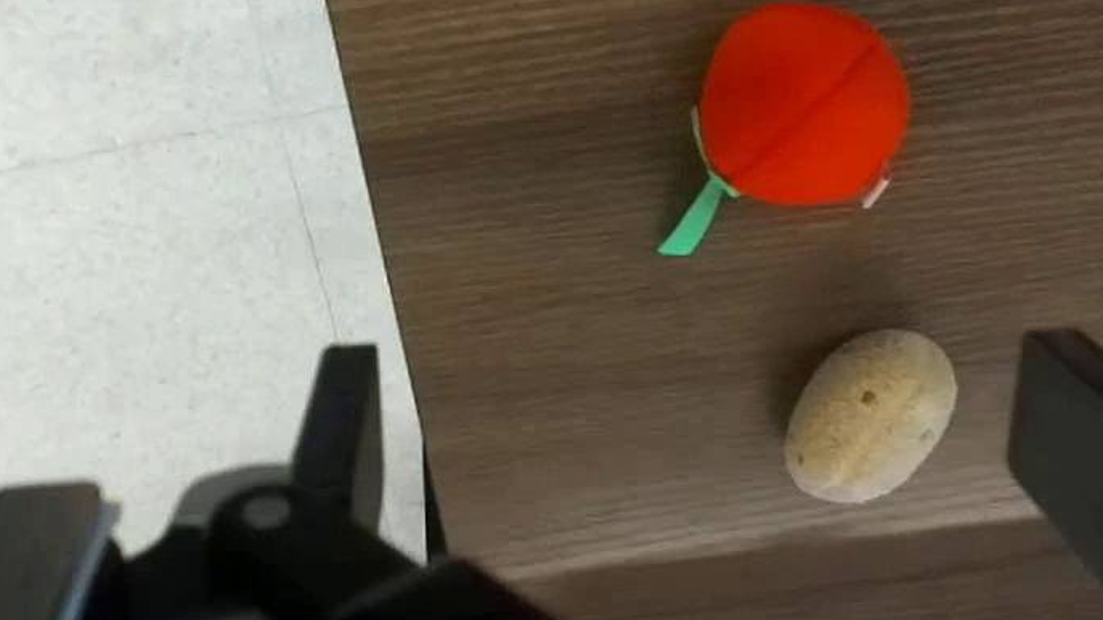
How wide does the tan toy at <869, 416> measure? Use cm. Answer in JSON. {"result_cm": 4.3}
How far away does the tan toy at <869, 416> sit from the point where this was shot? Use cm. Answer in JSON. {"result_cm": 34.6}
How far is the red toy at <803, 105> from where the picture was taken? Use cm. Answer in JSON. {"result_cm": 31.7}
